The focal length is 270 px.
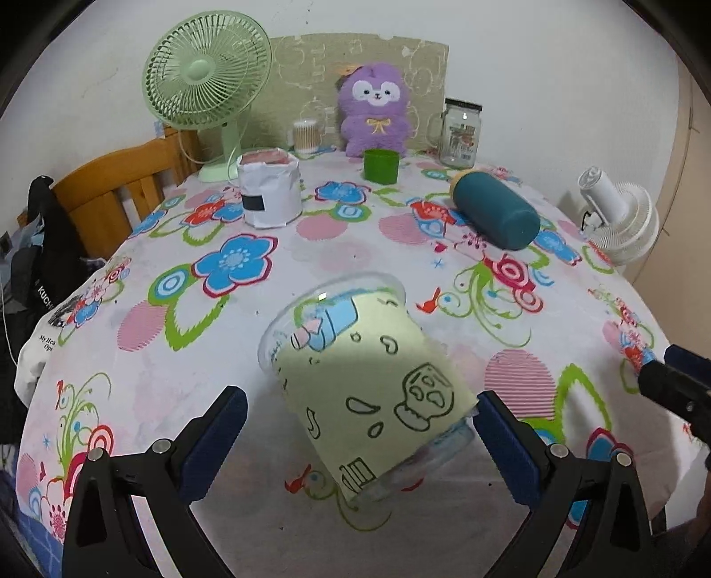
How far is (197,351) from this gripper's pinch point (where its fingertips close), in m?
0.115

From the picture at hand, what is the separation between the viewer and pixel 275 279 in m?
0.215

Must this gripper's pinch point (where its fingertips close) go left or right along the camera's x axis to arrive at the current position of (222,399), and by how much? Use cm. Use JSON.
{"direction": "left", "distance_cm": 5.3}

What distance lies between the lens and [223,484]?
0.106 metres

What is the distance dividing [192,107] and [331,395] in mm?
459

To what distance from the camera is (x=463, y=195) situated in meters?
0.277

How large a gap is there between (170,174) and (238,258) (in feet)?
1.757

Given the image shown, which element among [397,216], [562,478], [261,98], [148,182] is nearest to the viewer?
[562,478]

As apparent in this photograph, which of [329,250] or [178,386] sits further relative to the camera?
[329,250]

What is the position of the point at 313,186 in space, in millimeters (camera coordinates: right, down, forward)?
(-64, -178, 359)

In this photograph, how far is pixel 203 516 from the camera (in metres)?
0.091

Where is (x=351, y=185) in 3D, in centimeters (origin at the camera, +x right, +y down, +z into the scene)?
(-0.9, -17.8, 36.0)

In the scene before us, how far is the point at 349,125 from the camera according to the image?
1.419ft

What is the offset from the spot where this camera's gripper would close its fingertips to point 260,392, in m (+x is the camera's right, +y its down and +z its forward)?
(-0.056, 0.013, 0.015)

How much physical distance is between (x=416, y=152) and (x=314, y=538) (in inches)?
25.34

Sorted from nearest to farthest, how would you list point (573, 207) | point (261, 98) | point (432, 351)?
point (432, 351), point (261, 98), point (573, 207)

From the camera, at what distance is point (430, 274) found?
0.725 ft

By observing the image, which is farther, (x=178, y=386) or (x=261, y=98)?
(x=261, y=98)

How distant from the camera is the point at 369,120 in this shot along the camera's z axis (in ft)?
1.370

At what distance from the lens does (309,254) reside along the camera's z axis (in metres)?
0.238

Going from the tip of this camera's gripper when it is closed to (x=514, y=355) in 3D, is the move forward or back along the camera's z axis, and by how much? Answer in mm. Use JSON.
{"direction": "forward", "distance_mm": 34}

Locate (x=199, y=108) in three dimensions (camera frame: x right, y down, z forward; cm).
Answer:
(-24.3, -31.0, 28.0)

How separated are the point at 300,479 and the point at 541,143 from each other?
33.73 inches

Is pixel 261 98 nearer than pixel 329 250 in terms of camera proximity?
No

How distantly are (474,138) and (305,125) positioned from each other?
33.3 centimetres

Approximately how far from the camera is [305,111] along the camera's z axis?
1.547ft

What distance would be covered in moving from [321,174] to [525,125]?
1.855 ft
